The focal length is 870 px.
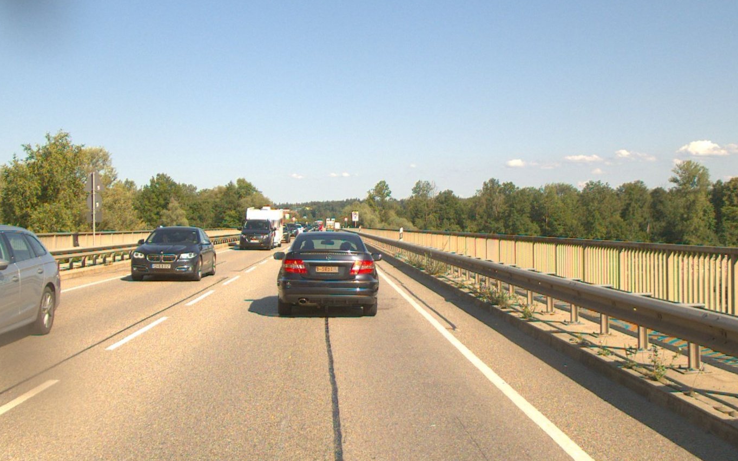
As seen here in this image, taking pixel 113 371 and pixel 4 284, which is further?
pixel 4 284

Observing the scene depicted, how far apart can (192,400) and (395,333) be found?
5.58 m

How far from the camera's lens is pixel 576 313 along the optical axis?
1229 cm

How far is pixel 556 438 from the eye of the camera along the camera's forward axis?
646cm

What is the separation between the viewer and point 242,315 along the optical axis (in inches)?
614

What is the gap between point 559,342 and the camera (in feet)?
35.8

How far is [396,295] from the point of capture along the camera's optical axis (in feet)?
66.2

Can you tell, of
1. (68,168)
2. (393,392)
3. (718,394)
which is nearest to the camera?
(718,394)

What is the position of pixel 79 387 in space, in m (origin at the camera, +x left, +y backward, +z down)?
(2.84, -8.51, 1.47)

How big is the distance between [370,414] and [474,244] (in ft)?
67.5

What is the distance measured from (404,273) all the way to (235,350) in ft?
60.3

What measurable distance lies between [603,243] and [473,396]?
717 centimetres

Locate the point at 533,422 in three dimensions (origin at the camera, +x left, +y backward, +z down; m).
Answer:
(-1.32, -7.09, 1.47)

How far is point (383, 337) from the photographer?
40.8ft

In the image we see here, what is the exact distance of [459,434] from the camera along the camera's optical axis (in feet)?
21.7

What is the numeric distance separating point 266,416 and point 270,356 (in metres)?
3.42

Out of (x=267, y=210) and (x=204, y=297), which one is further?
(x=267, y=210)

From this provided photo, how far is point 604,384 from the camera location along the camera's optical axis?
8.68 metres

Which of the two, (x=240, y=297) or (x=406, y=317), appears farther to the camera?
(x=240, y=297)

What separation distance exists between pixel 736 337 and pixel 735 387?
958 millimetres

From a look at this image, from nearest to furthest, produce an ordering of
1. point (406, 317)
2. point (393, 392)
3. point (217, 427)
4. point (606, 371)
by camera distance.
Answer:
point (217, 427) < point (393, 392) < point (606, 371) < point (406, 317)

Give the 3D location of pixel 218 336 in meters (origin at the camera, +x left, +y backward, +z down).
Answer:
(2.14, -12.40, 1.44)

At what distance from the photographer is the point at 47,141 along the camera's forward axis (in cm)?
3944
